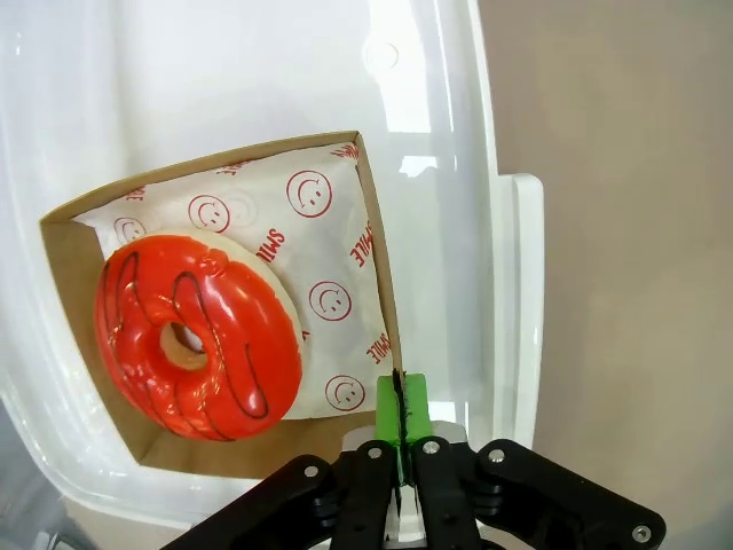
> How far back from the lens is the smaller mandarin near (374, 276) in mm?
Not in the image.
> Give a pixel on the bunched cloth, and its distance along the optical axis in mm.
Not in frame.
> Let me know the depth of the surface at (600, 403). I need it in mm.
195
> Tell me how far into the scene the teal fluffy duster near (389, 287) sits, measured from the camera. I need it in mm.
Not in view.
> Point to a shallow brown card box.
(379, 256)
